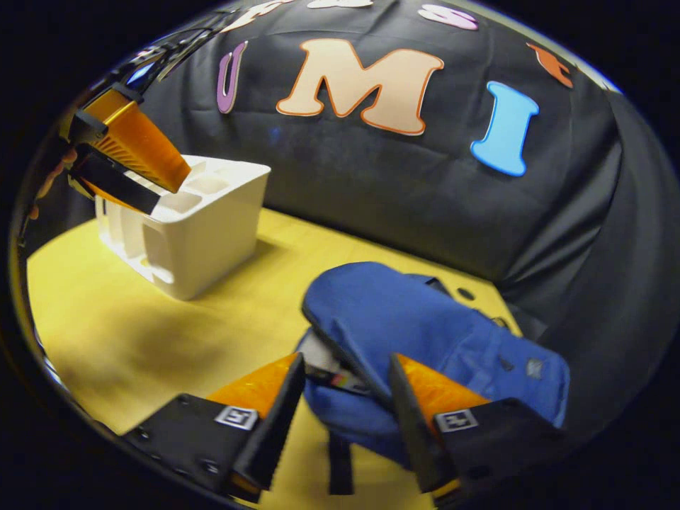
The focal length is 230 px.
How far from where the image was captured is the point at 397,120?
0.447 metres

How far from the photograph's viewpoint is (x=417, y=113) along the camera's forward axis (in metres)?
0.423

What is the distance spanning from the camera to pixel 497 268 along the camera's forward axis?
58.0 centimetres

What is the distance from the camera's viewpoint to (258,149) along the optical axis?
1.879ft

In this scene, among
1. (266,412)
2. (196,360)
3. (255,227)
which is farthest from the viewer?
(255,227)

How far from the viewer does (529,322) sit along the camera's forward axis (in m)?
0.588

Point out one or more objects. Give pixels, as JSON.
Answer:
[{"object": "book", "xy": [332, 368]}]

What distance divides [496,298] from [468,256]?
0.184 meters

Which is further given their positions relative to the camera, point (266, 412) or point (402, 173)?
point (402, 173)

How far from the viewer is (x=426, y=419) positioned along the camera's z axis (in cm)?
6.2

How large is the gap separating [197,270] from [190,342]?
0.121 m

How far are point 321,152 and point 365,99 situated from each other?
0.201 metres

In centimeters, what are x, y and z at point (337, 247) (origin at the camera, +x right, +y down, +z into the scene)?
(-0.6, -2.1, 56.9)

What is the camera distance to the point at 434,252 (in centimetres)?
61.3

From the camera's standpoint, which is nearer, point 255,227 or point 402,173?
point 255,227

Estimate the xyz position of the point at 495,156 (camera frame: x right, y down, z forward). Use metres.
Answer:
(0.388, -0.289, 0.424)

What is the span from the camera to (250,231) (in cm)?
39.0

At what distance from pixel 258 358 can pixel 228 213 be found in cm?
23.6
